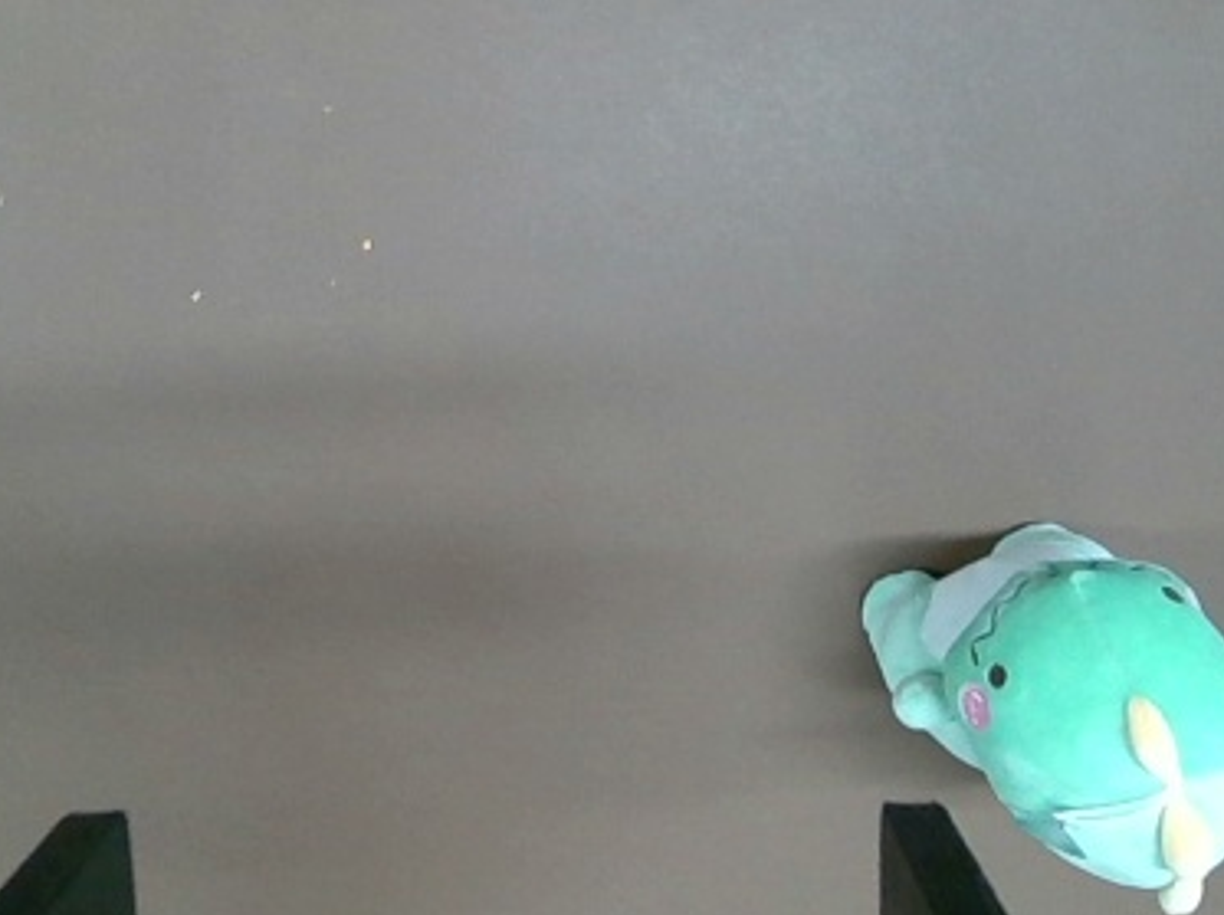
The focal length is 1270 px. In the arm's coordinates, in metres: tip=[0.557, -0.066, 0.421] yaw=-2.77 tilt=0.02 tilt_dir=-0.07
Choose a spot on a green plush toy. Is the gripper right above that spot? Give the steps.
Green plush toy: at (1068, 667)
Where the gripper would land: (579, 401)
Error right in the image ≈ 0.166 m
Error up in the image ≈ -0.070 m
Image right, in the arm's axes = (cos(yaw), sin(yaw)) = (cos(-2.77), sin(-2.77)) = (-0.932, -0.363)
Image up, in the arm's axes = (-sin(yaw), cos(yaw)) = (0.363, -0.932)
Move = error right × image right + error up × image up = 0.166 × (-0.932, -0.363) + (-0.070) × (0.363, -0.932) = (-0.180, 0.005) m
Target = tip + move = (0.557, -0.066) + (-0.180, 0.005) = (0.377, -0.061) m
Distance to move = √((-0.180)² + 0.005²) = 0.180 m
Lined up (within 0.02 m)? 0.180 ≥ 0.02, so no
